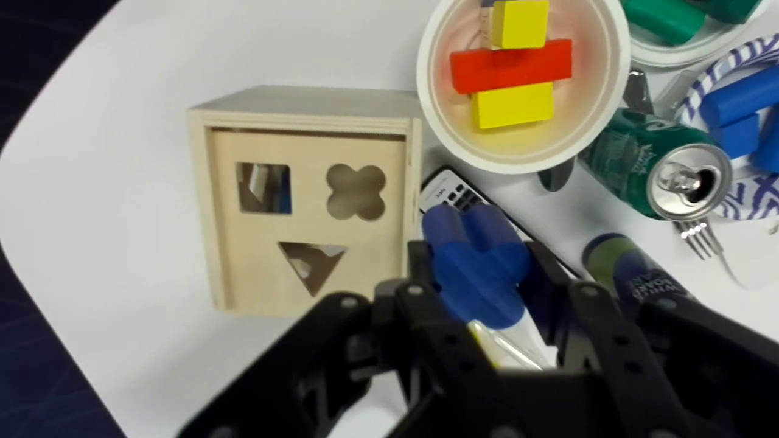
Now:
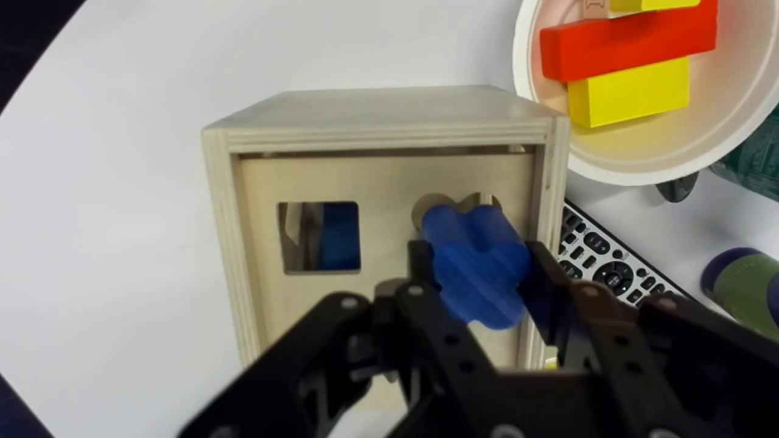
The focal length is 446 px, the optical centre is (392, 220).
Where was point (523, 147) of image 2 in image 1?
[396, 136]
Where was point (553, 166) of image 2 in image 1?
[412, 149]
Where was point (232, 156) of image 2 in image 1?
[206, 127]
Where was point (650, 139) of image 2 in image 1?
[528, 140]
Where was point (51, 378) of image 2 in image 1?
[63, 303]
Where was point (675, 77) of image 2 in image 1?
[543, 96]
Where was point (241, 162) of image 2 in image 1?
[213, 133]
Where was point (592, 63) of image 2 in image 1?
[482, 81]
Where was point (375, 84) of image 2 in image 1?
[328, 86]
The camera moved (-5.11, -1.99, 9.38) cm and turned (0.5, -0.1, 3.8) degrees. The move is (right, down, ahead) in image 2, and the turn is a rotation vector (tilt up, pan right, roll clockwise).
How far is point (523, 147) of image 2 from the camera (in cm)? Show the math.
In image 1: (396, 136)
Lens distortion: small
With the camera's turn undone = (396, 136) rotated by (-0.5, 0.1, -3.8) degrees = (391, 140)
Disparity in x = 391 − 523 = -132 px
Pixels from centre = 391 − 392 = -1 px
Depth = (focal length × move right − pixels from centre × move ahead) / disparity = (446 × (-5.11) − (-1) × 9.38) / (-132) = (-2279.06 − (-9.38)) / (-132) = -2269.68 / (-132) = 17.2 cm
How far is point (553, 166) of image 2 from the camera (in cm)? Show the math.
In image 1: (412, 149)
Lens distortion: small
With the camera's turn undone = (412, 149) rotated by (-0.5, 0.1, -3.8) degrees = (408, 152)
Disparity in x = 408 − 553 = -145 px
Pixels from centre = 408 − 392 = 16 px
Depth = (focal length × move right − pixels from centre × move ahead) / disparity = (446 × (-5.11) − 16 × 9.38) / (-145) = (-2279.06 − 150.08) / (-145) = -2429.14 / (-145) = 16.8 cm
